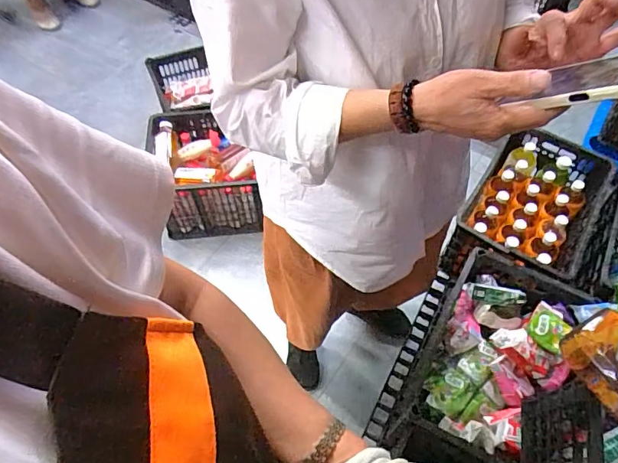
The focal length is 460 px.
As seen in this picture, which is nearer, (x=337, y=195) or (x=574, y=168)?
(x=337, y=195)

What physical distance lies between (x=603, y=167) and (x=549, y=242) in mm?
302

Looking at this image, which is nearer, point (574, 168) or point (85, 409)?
point (85, 409)

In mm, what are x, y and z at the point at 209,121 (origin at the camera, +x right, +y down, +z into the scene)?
(-354, -396, 1723)

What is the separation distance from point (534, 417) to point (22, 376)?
0.94m

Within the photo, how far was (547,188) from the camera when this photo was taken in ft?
4.54

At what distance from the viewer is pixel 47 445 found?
0.615 feet

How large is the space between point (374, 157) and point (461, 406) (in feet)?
2.37

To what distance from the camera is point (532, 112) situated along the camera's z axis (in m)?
0.43

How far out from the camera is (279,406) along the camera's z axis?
38.7 cm

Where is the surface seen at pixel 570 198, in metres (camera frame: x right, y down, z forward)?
(0.797, -0.100, 1.367)

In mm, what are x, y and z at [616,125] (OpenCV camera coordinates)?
(1158, -397, 1691)

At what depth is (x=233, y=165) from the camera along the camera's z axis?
1.61 metres

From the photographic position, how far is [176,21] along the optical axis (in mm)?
2373

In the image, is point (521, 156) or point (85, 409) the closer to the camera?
point (85, 409)

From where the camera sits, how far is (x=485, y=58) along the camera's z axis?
0.97 meters

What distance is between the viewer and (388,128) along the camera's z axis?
49.5 cm

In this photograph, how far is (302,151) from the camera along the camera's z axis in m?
0.53

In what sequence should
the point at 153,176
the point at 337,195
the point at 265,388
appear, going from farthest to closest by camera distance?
the point at 337,195 → the point at 265,388 → the point at 153,176

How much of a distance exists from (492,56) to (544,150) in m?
0.59

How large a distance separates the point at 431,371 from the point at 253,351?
91.9cm

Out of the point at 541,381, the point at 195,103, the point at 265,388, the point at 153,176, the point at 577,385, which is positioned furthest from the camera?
the point at 195,103

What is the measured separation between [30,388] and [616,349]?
71.1 centimetres
